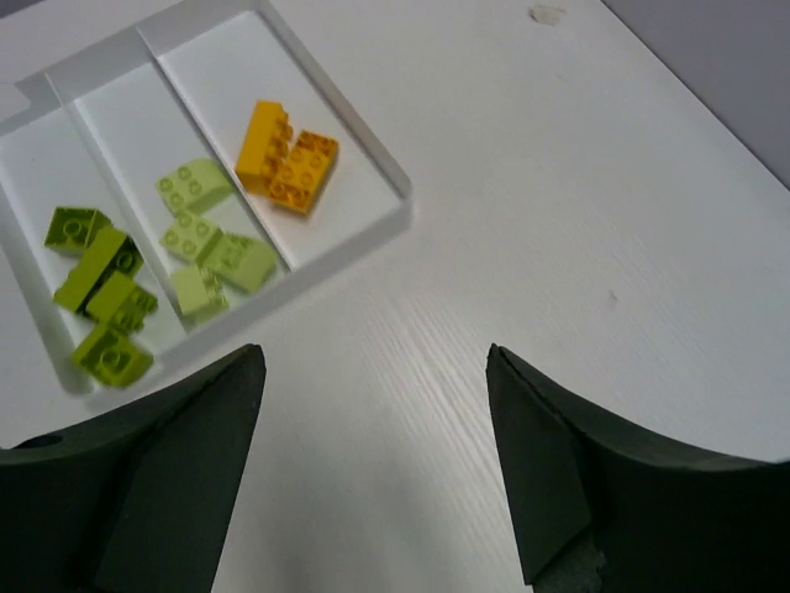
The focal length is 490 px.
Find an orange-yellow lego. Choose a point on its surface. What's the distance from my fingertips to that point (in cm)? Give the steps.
Where the fingertips would meet: pixel (374, 357), depth ≈ 14.9 cm
Orange-yellow lego: pixel (264, 148), depth ≈ 34.8 cm
Ahead = object depth - fingertip depth = 34.8 - 14.9 = 19.9 cm
Right of the fingertips ≈ -8.8 cm
Down from the fingertips ≈ -12.8 cm
Distance = sqrt(ahead^2 + right^2 + down^2) = sqrt(19.9^2 + (-8.8)^2 + (-12.8)^2) = 25.2 cm
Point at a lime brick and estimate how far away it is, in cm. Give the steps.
Location: (105, 355)
Edges: (85, 338), (138, 378)
Size in the image = sqrt((138 - 85)^2 + (378 - 338)^2) = 66 px
Physical size ≈ 4.5 cm
Distance from the camera = focal length * physical size / size in the image = 490 * 4.5 / 66 = 33.4 cm
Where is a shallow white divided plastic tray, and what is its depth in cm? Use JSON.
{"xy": [161, 95], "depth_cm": 40.5}
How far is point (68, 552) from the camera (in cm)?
6.4
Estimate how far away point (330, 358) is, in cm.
33.4
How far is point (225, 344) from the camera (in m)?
0.338
